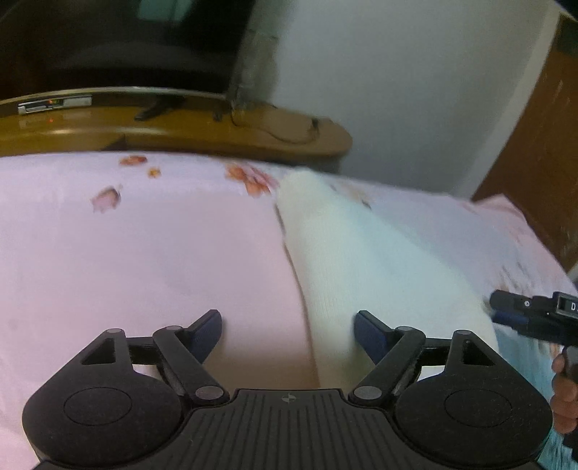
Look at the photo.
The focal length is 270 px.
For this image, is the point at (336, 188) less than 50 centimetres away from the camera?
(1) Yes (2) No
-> (1)
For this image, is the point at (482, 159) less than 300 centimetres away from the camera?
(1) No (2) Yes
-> (2)
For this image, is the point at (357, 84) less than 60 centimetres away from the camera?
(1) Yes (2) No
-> (2)
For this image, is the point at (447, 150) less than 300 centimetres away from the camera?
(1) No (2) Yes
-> (2)
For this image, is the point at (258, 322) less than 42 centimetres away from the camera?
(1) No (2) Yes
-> (2)
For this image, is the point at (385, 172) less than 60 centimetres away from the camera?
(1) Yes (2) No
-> (2)
